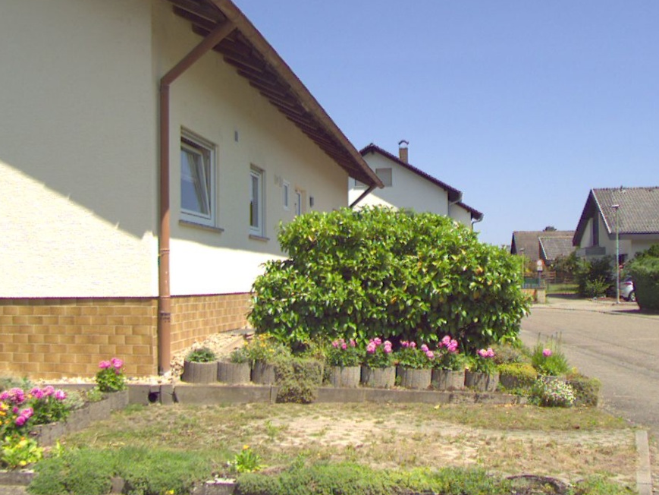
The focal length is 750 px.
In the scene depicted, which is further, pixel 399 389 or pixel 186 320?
pixel 186 320

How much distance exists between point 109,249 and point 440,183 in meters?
39.3

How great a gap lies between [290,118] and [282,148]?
87cm

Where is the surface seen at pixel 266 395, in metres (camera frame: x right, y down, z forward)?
(-0.67, 1.50, 7.88)

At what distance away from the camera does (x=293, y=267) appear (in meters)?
9.03

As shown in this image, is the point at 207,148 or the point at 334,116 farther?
the point at 334,116

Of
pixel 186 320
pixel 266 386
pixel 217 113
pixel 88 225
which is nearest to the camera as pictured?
pixel 266 386

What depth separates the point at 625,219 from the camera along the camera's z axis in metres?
47.3

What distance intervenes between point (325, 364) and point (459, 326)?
198 cm

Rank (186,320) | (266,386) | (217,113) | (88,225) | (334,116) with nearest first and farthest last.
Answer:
(266,386), (88,225), (186,320), (217,113), (334,116)

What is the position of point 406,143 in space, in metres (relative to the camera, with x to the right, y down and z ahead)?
(5.06, -6.58, 50.27)

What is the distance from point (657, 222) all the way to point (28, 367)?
1759 inches

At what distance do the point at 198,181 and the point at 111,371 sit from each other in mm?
3684

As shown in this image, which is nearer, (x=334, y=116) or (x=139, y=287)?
(x=139, y=287)

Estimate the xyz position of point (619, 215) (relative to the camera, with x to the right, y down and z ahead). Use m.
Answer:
(17.98, -1.84, 47.68)

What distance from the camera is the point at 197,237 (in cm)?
966

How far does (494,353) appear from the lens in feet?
27.9

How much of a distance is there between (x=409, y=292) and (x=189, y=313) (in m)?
2.74

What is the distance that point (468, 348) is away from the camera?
29.7ft

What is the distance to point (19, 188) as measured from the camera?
28.2 ft

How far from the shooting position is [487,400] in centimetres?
831

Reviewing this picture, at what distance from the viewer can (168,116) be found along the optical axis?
8.41m

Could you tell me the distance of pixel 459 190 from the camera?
4596cm
